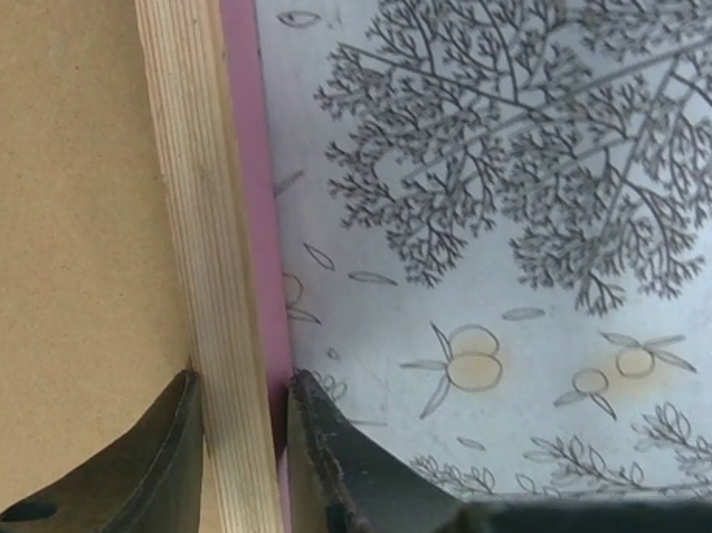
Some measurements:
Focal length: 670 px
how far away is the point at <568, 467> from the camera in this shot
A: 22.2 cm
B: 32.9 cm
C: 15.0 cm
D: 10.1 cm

C: 15.0 cm

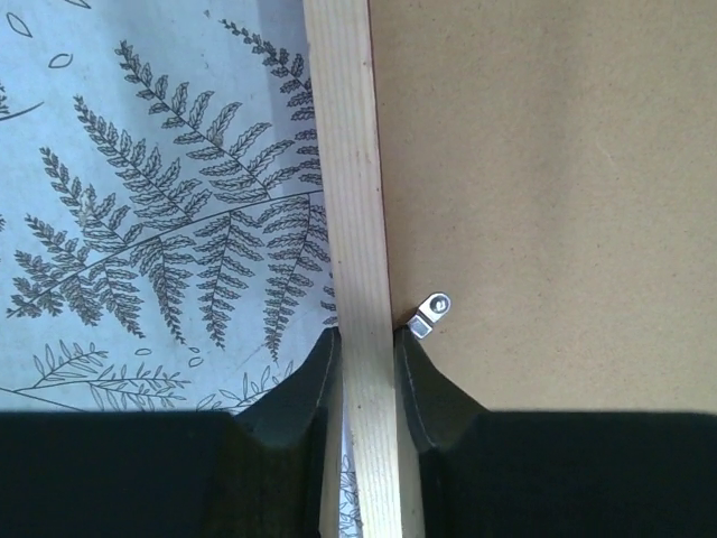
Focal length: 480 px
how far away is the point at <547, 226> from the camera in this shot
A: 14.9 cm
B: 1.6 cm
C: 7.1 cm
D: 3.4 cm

A: 14.9 cm

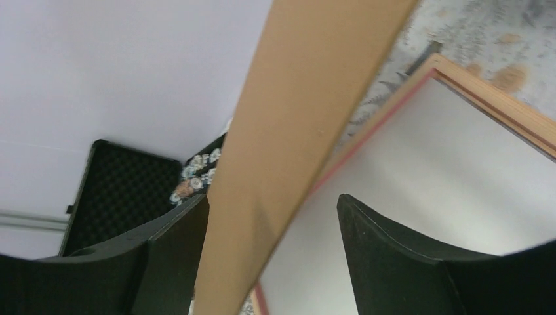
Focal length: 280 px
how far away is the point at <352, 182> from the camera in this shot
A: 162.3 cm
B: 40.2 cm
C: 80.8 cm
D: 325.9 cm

B: 40.2 cm

